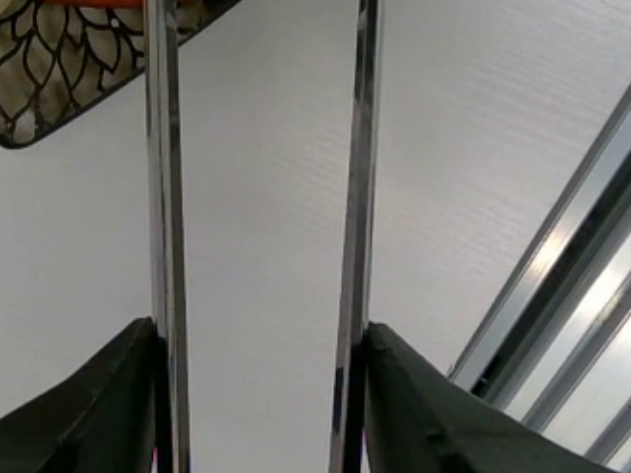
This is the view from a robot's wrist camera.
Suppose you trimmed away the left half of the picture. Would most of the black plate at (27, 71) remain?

No.

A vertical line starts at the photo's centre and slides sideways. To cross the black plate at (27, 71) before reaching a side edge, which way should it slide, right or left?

Left.

